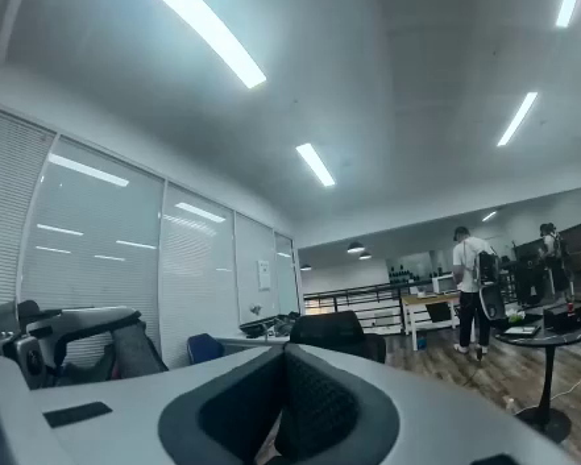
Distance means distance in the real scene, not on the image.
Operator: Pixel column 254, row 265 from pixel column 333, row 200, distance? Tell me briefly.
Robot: About 2.51 meters, straight-line.
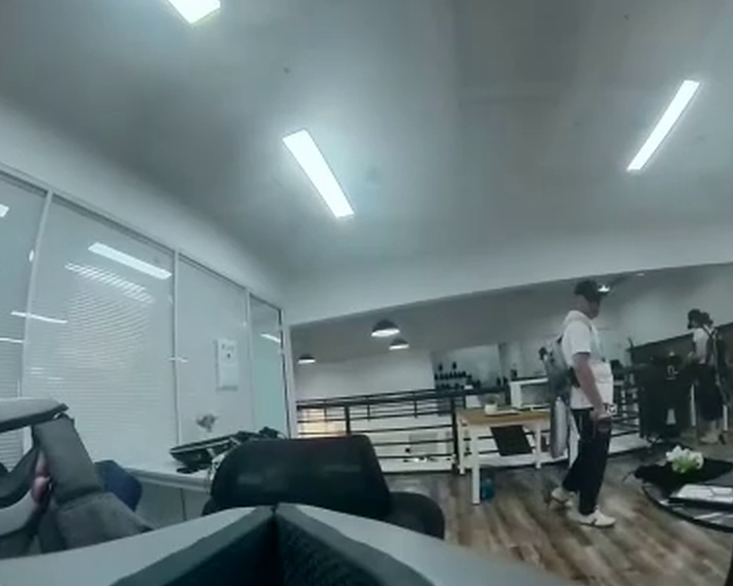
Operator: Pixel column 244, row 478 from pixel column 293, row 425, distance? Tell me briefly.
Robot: About 3.40 meters, straight-line.
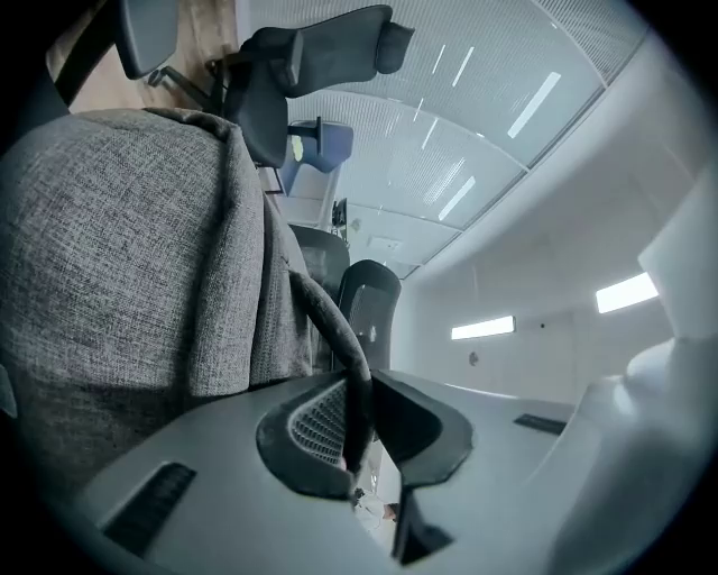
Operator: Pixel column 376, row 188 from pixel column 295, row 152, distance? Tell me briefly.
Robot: About 0.86 meters, straight-line.
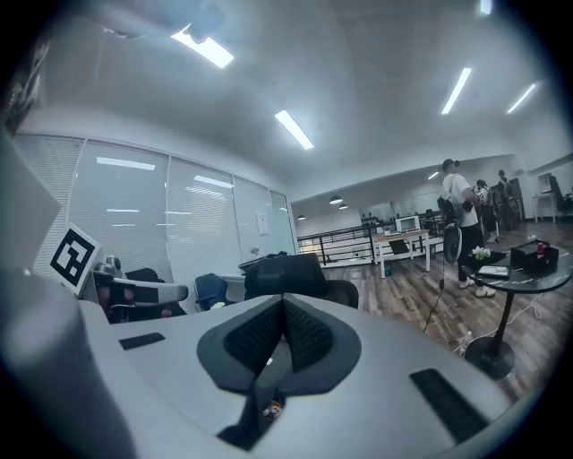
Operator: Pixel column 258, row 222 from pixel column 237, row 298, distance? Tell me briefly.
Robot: About 1.53 meters, straight-line.
